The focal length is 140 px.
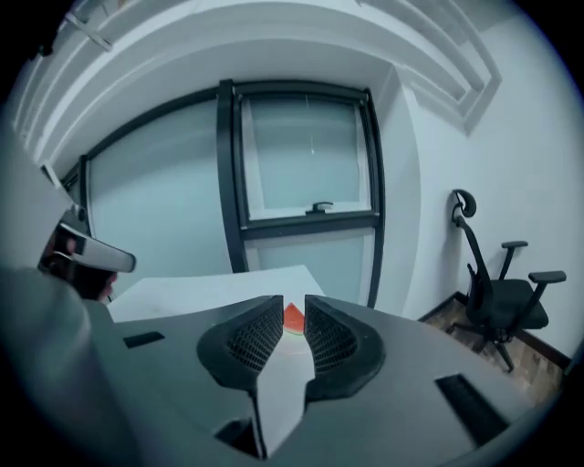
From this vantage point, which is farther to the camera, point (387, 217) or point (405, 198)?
point (387, 217)

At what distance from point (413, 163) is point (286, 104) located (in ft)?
2.491

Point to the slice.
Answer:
[294, 317]

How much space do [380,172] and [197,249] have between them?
3.951ft

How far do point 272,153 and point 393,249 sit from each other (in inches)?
34.97

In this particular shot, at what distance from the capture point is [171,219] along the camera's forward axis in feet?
2.256

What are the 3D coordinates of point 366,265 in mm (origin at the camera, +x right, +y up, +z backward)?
(520, -255, -898)

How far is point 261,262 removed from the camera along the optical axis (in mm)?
816

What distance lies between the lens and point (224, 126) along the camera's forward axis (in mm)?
556

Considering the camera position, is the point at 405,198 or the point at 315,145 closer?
the point at 405,198

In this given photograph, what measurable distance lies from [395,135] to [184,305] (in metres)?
1.177

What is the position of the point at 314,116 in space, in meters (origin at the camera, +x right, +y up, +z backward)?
(0.126, 0.678, -0.679)

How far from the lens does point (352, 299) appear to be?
0.956m

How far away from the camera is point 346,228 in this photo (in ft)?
2.531

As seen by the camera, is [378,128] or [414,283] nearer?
[414,283]

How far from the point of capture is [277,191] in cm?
75.0

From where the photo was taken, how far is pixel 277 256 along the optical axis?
32.32 inches

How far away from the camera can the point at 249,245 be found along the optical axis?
775 mm
